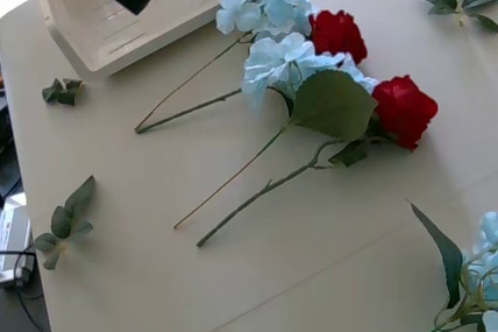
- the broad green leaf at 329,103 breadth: 8.8cm.
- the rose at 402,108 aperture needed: 7.3cm.
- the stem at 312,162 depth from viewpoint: 54.6cm.
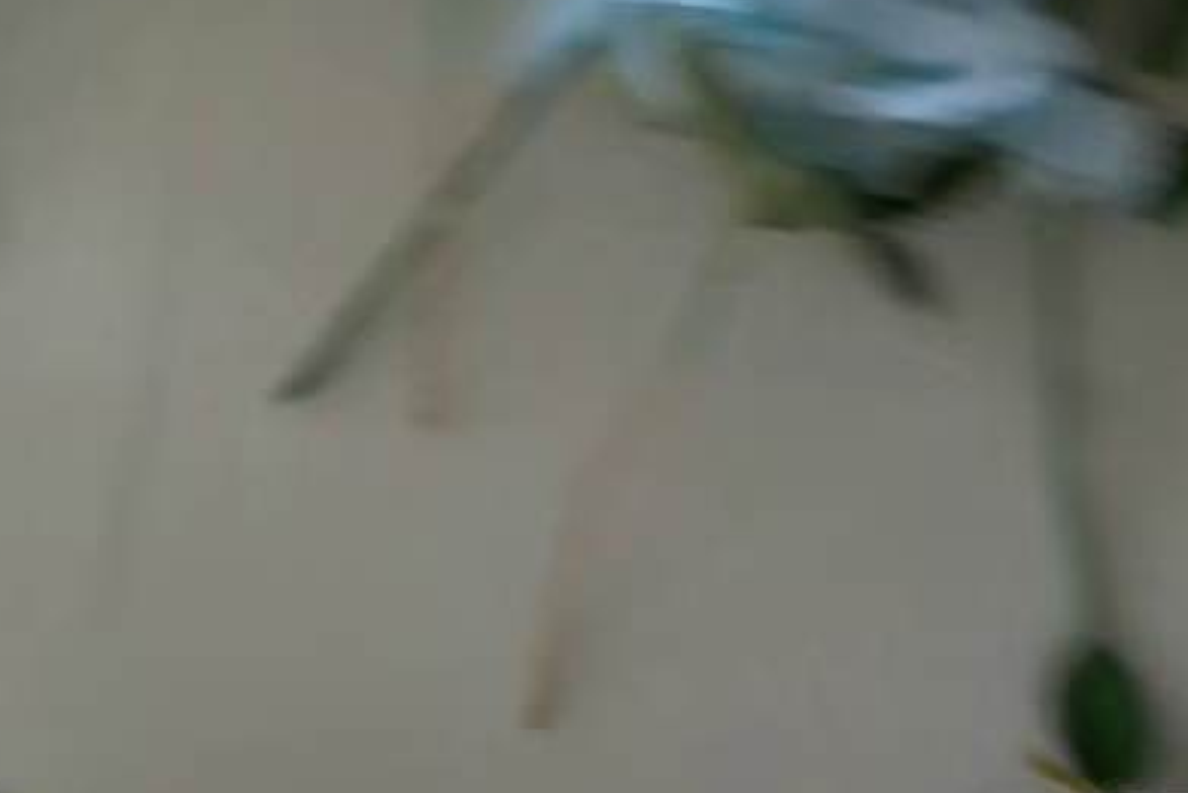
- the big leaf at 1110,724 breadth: 2.4cm.
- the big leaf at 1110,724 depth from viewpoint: 33.5cm.
